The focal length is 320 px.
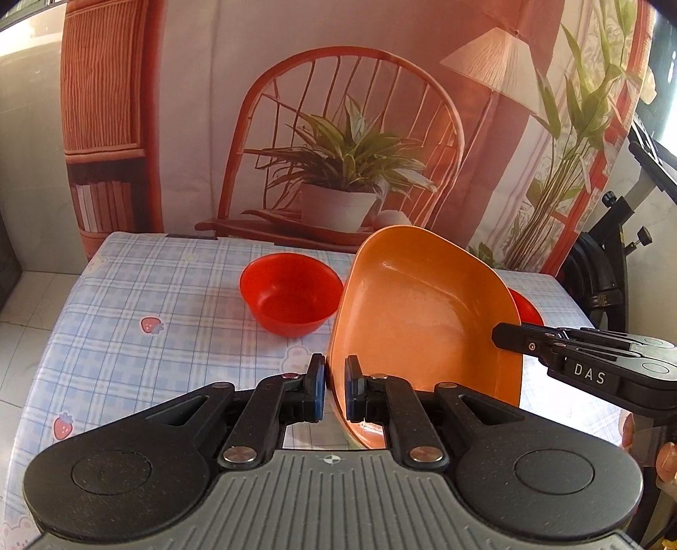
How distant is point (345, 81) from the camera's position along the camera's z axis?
412mm

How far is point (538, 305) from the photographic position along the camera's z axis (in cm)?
52.8

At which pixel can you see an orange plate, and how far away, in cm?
(423, 313), 20.8 cm

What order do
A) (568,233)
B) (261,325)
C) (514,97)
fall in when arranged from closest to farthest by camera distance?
(261,325), (514,97), (568,233)

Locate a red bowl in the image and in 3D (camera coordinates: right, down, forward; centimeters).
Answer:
(291, 292), at (-5.1, 0.9, 40.1)

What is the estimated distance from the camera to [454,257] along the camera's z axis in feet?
0.706

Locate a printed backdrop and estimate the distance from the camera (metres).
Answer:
[338,126], 0.465 metres

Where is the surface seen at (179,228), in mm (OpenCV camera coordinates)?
(-286, -107, 540)

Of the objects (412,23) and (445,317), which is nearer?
(445,317)

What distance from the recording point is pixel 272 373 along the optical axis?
321 millimetres

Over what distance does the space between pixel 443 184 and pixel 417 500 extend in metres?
0.612

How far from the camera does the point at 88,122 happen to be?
356 millimetres

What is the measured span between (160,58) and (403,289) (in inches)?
18.60

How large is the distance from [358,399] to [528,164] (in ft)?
2.239

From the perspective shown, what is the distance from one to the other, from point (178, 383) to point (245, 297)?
0.381ft

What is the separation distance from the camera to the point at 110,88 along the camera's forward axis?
334mm

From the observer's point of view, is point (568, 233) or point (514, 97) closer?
point (514, 97)

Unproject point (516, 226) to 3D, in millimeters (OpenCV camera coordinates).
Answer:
(448, -143, 667)

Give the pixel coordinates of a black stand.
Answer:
(613,253)

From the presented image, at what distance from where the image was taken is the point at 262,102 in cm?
41.9

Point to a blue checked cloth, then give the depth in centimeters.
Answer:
[148,296], 35.5 centimeters

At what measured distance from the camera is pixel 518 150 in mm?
527
